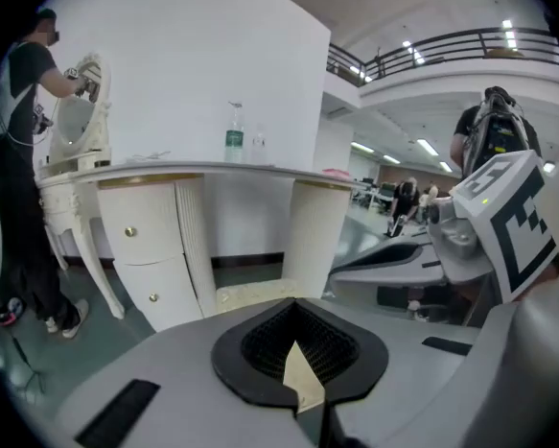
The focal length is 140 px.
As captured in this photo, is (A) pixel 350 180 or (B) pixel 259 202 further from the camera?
(B) pixel 259 202

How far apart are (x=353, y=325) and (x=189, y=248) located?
503mm

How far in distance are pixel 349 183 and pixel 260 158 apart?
49.0 centimetres

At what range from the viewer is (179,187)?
36.2 cm

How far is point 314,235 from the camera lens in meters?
0.631

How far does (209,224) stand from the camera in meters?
0.903

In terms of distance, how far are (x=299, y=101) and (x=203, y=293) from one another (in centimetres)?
114.6

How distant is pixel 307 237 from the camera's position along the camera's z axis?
645 mm

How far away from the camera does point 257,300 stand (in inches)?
15.14

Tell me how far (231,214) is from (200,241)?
17.86 inches

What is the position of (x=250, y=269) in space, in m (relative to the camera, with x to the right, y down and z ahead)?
(-0.227, 0.351, 1.095)

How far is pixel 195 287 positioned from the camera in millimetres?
478

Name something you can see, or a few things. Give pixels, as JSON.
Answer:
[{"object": "stool", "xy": [253, 293]}]

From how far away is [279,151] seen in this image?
31.94 inches

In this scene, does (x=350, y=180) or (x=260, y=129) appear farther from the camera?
(x=260, y=129)

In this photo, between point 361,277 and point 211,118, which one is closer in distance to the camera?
point 361,277

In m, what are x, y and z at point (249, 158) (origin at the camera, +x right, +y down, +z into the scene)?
(-0.161, -0.349, 0.736)

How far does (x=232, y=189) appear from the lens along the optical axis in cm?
86.7
